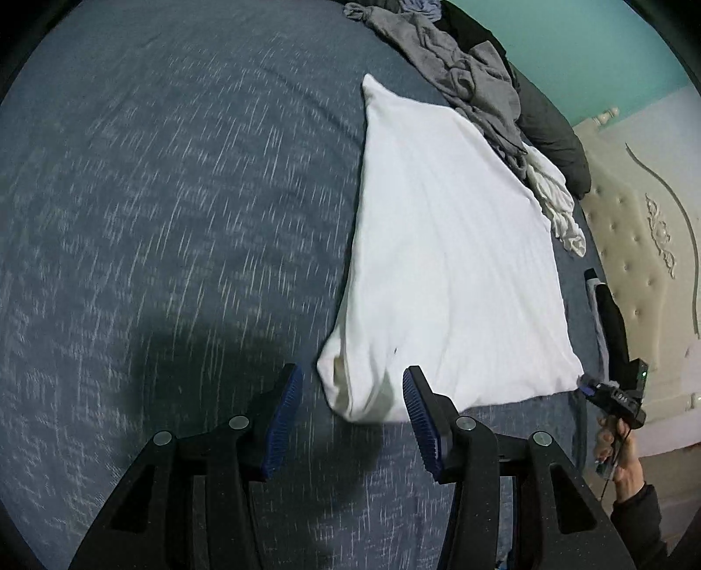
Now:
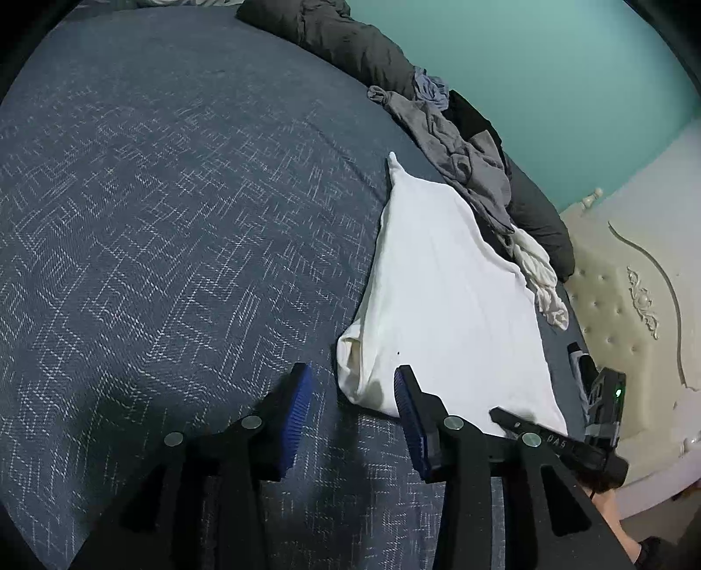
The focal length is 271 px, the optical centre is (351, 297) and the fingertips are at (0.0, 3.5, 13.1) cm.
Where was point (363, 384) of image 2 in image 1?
[354, 402]
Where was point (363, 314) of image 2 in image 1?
[344, 318]
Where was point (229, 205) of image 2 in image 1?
[164, 234]
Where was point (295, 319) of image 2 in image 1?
[268, 350]
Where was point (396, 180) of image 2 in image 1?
[371, 116]
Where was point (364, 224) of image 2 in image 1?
[343, 190]
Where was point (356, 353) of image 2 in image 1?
[340, 371]
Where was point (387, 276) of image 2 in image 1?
[369, 253]
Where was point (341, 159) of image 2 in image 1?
[309, 107]
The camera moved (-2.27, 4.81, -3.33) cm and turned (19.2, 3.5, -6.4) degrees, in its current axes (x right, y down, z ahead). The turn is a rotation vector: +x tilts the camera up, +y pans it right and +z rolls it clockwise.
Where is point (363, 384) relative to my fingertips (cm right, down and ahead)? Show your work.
Same point in image 1: (354, 402)
Lens distortion: small
Without the rotation = (354, 402) rotated by (-19.2, -3.5, 6.4) degrees = (316, 526)
Shift in y = 526 - 384 = 142 px
Pixels from centre = 526 - 297 = 229 px
Depth = (focal length · move down - pixels from centre · move ahead) / shift = (271 · 4.81 - 229 · (-3.33)) / 142 = (1303.51 - (-762.57)) / 142 = 2066.08 / 142 = 14.5 cm
Right of the camera ≈ 0.7 cm
Down from the camera ≈ 4.8 cm
From the fingertips = (right, down, depth) - fingertips = (0.7, 4.8, 14.5) - (0.0, 3.5, 13.1) = (0.7, 1.3, 1.4) cm
Between the fingers? maybe
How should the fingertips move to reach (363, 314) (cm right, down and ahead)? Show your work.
Same point in image 1: (344, 318)
Lens distortion: small
Without the rotation = (344, 318) rotated by (-19.2, -3.5, 6.4) degrees = (318, 414)
Shift in y = 414 - 314 = 100 px
Pixels from centre = 414 - 297 = 117 px
Depth = (focal length · move down - pixels from centre · move ahead) / shift = (271 · 4.81 - 117 · (-3.33)) / 100 = (1303.51 - (-389.61)) / 100 = 1693.12 / 100 = 16.9 cm
Right of the camera = (x - centre x) · depth / focal length = (363 - 351) · 16.9 / 271 = 0.7 cm
Down from the camera = (y - centre y) · depth / focal length = (314 - 297) · 16.9 / 271 = 1.1 cm
From the fingertips = (right, down, depth) - fingertips = (0.7, 1.1, 16.9) - (0.0, 3.5, 13.1) = (0.7, -2.4, 3.8) cm
Between the fingers? no
